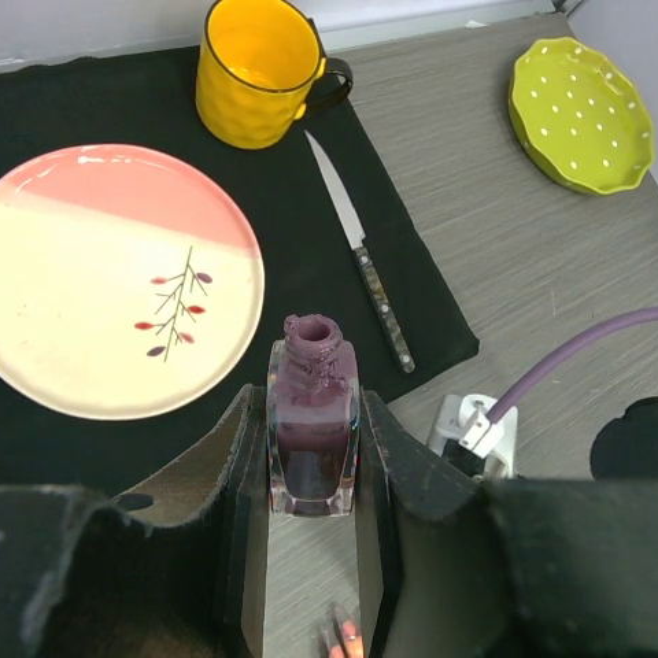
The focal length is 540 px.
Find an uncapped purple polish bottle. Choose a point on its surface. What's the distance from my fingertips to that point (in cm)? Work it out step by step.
Where the fingertips would meet: pixel (311, 398), depth: about 14.9 cm
Uncapped purple polish bottle: pixel (313, 425), depth: about 11.4 cm
Ahead = object depth - fingertip depth = 11.4 - 14.9 = -3.5 cm
Right of the fingertips: about 0.1 cm
Down from the fingertips: about 0.2 cm
Distance = sqrt(ahead^2 + right^2 + down^2) = sqrt((-3.5)^2 + 0.1^2 + 0.2^2) = 3.5 cm
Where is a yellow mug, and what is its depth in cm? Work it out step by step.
Position in the image: (258, 69)
Edge pixels: (198, 74), (351, 74)
Span in the image = 351 - 198 = 153 px
True span: about 12.3 cm
Distance from the camera = focal length * true span / span in the image = 540 * 12.3 / 153 = 43.4 cm
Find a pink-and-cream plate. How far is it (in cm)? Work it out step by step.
Position in the image: (104, 273)
Edge pixels: (108, 144), (108, 420)
Span in the image = 420 - 144 = 276 px
True span: about 20.9 cm
Distance from the camera = focal length * true span / span in the image = 540 * 20.9 / 276 = 40.9 cm
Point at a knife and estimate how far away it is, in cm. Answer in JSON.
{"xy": [363, 261], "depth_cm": 46.1}
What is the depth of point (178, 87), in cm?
45.1
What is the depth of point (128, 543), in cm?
4.3
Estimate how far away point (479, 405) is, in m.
0.305
